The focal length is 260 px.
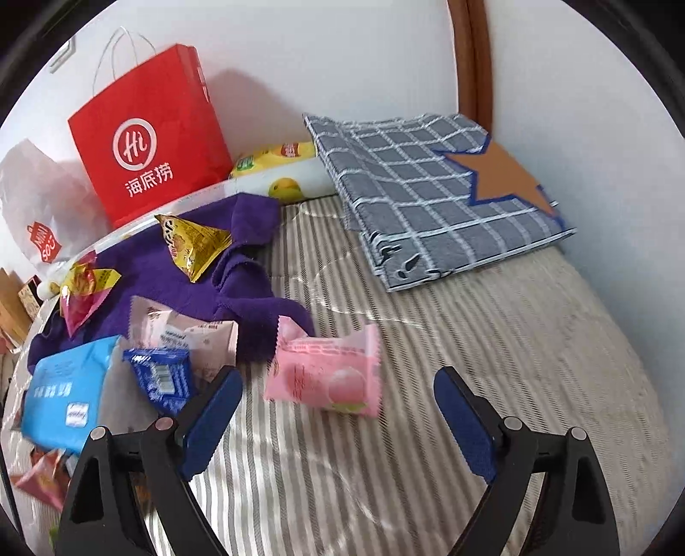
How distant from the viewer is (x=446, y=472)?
0.109m

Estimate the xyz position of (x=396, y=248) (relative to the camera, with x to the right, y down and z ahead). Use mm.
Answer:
(44, -36, 192)

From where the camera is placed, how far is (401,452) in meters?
0.122

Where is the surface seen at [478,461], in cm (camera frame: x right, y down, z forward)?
(4.5, 5.3, 6.4)

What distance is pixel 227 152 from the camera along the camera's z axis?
0.384m

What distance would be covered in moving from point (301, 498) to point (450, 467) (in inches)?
3.21

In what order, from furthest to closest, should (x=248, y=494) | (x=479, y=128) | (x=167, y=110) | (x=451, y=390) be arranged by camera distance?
(x=479, y=128) > (x=167, y=110) > (x=248, y=494) > (x=451, y=390)

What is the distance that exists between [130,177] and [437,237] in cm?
42.9

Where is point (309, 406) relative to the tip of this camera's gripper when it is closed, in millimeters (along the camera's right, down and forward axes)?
(-18, 29, 19)

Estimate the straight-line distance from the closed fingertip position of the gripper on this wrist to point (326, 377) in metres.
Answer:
0.016

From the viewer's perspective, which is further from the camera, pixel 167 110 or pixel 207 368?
pixel 167 110

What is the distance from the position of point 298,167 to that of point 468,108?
0.378 meters

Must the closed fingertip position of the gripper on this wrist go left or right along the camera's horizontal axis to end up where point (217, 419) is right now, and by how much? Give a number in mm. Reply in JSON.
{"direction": "left", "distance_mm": 46}

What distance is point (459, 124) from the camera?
30.9cm

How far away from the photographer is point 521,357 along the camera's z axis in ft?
0.484

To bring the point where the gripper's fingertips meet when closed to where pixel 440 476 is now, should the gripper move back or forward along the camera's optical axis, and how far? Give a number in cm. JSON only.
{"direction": "back", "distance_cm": 2.1}

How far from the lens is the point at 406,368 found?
15.8 centimetres

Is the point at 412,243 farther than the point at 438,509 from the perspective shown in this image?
Yes

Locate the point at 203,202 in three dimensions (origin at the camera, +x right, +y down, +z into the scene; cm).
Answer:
(-17.4, -12.2, 29.2)

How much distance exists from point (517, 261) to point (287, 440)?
24.7 centimetres

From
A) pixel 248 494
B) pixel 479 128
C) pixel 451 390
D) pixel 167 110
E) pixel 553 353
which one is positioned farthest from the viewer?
pixel 479 128

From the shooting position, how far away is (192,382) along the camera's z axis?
129 mm

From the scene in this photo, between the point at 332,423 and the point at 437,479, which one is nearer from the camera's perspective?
the point at 437,479

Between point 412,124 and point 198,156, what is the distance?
0.323m

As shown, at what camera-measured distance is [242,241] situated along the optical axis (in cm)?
21.0

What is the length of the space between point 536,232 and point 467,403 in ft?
0.736

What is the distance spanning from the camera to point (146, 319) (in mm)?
130
